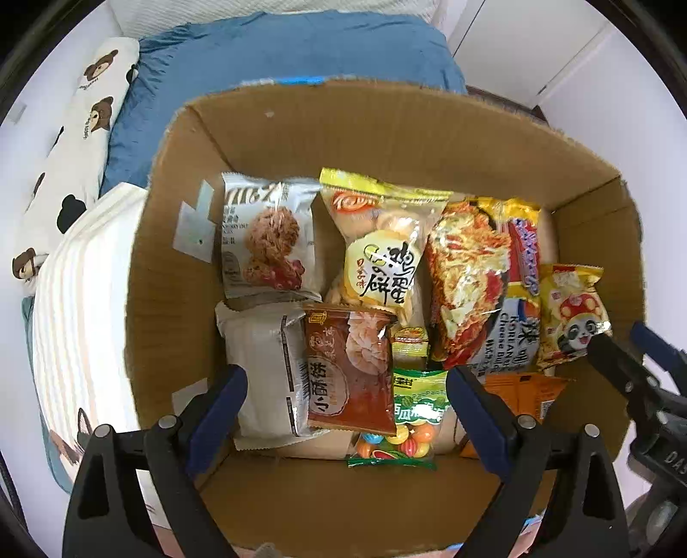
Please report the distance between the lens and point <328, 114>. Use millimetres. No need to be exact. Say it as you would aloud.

One hundred thirty-seven millimetres.

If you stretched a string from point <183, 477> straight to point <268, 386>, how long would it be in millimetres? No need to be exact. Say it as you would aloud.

One hundred forty-one millimetres.

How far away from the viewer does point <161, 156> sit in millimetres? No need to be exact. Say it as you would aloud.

One hundred eleven millimetres.

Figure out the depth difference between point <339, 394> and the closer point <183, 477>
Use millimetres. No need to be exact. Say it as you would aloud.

One hundred thirty-six millimetres.

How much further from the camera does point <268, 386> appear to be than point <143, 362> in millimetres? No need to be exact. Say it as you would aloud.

Seventy-one millimetres.

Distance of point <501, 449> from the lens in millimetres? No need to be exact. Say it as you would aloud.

Sixty-one millimetres.

